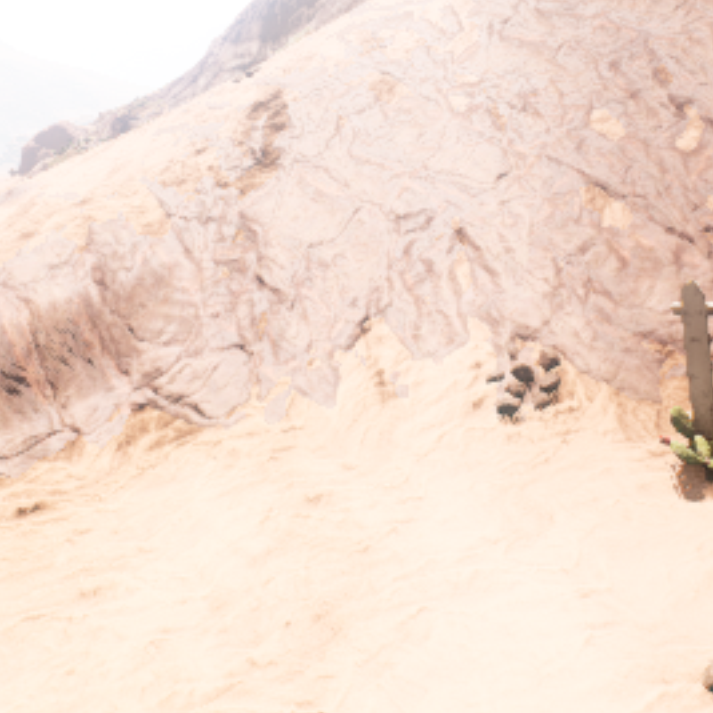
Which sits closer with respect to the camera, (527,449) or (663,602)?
(663,602)

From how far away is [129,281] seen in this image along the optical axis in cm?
763

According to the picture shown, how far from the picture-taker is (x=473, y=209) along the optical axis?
767 centimetres

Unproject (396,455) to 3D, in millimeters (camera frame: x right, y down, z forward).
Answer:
(273, 600, 6049)

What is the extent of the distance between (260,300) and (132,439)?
1.56 m

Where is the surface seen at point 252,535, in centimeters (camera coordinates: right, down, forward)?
(-60, 96, 531)

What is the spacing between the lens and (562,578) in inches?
176

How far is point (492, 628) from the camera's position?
164 inches

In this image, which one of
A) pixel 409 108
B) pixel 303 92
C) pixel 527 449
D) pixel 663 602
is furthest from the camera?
pixel 303 92

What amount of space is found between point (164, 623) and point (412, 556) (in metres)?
1.28

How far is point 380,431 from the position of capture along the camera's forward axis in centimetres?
630

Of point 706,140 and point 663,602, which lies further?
point 706,140

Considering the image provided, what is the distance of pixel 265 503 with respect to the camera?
566cm

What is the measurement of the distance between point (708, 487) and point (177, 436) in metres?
3.71

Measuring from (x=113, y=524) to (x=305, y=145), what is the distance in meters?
4.65

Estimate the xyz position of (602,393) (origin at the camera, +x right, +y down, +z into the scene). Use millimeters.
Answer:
(1719, 207, 6156)

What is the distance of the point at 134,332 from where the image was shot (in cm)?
745

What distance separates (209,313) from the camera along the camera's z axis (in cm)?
750

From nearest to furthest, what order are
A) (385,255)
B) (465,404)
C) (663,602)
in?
1. (663,602)
2. (465,404)
3. (385,255)

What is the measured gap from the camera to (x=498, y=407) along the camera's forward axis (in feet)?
20.2

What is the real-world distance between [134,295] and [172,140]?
2.81m

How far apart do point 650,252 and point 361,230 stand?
2.53m

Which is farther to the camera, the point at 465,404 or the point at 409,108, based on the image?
the point at 409,108
